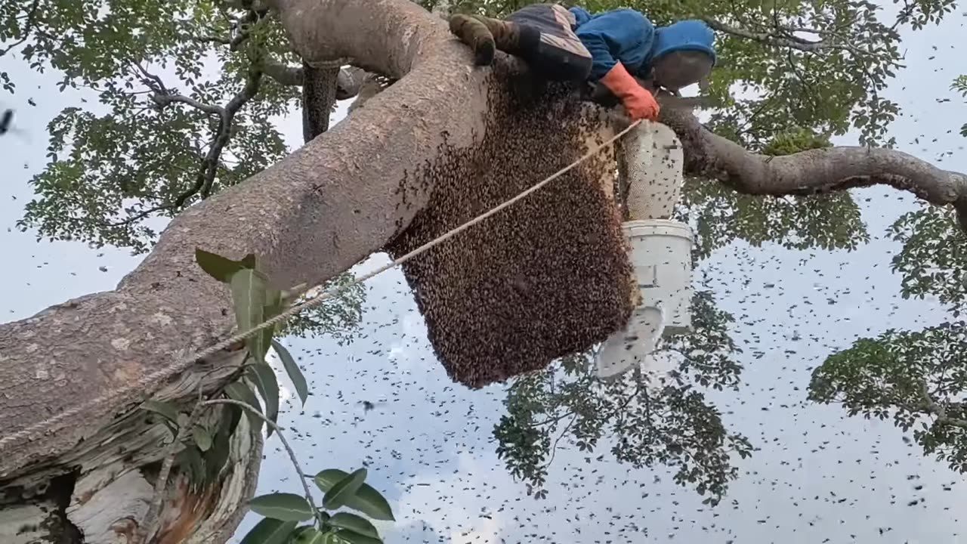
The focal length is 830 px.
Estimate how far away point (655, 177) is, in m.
1.925
